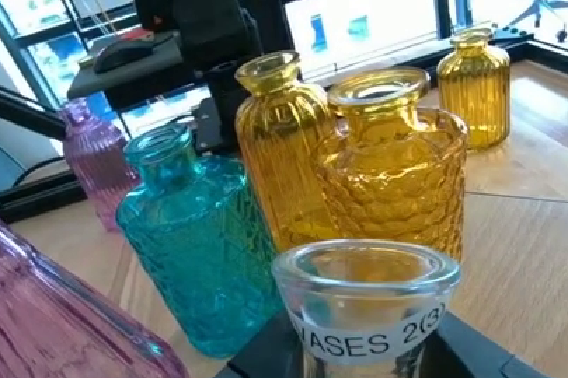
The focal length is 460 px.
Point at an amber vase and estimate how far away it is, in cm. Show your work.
Pixel: (390, 158)
Endpoints: (316, 157), (463, 164)
Apparent span = √((463 − 316)² + (164 − 157)²) = 147 px
True span ≈ 6.5 cm
Distance = focal length × true span ÷ apparent span = 460 × 6.5 ÷ 147 = 20.3 cm
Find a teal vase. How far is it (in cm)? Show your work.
Pixel: (190, 221)
Endpoints: (144, 269), (257, 203)
Apparent span = √((257 − 144)² + (269 − 203)²) = 131 px
True span ≈ 5.8 cm
Distance = focal length × true span ÷ apparent span = 460 × 5.8 ÷ 131 = 20.4 cm
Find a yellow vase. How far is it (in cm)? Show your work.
Pixel: (474, 67)
Endpoints: (474, 28), (474, 147)
Apparent span = 147 − 28 = 119 px
True span ≈ 10.2 cm
Distance = focal length × true span ÷ apparent span = 460 × 10.2 ÷ 119 = 39.4 cm
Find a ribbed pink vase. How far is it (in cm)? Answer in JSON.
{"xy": [94, 142], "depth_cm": 43.2}
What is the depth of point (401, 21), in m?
2.986
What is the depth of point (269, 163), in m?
0.243
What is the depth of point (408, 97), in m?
0.187
